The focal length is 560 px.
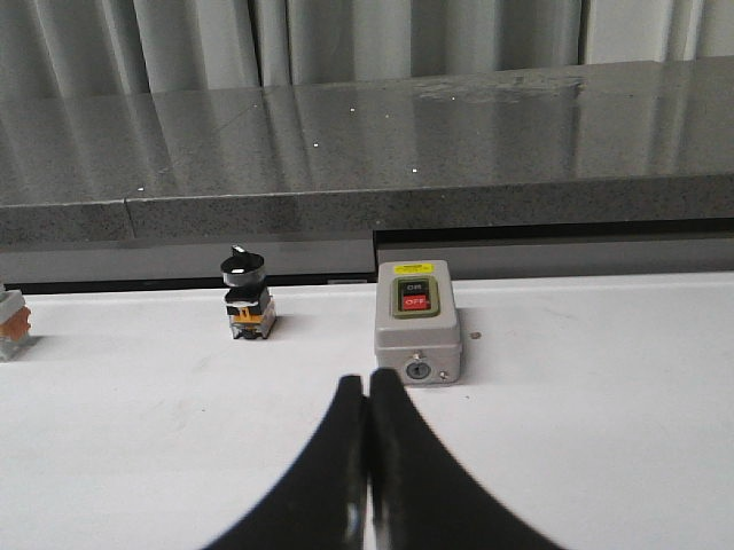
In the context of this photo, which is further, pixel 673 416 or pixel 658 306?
pixel 658 306

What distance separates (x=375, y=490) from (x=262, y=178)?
0.476m

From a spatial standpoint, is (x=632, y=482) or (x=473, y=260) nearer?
(x=632, y=482)

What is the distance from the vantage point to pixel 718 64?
35.66 inches

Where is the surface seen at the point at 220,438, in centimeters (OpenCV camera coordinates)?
(-9.2, 11.4, 36.7)

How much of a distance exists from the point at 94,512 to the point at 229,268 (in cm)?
18.8

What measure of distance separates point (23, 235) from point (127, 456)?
0.945 feet

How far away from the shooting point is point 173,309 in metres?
0.520

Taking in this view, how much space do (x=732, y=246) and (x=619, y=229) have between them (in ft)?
0.321

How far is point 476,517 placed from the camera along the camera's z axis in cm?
6.6

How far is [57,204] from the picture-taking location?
518 mm

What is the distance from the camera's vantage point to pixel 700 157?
497 millimetres

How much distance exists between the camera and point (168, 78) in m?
1.075

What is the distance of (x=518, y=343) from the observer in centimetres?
43.5

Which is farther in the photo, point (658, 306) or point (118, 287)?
point (118, 287)

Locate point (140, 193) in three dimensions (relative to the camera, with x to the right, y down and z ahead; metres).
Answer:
(-0.207, -0.064, 0.528)

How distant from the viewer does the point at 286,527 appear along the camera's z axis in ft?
0.210

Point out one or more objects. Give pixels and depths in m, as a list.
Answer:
- black-knobbed selector switch (248, 297): 0.447 m
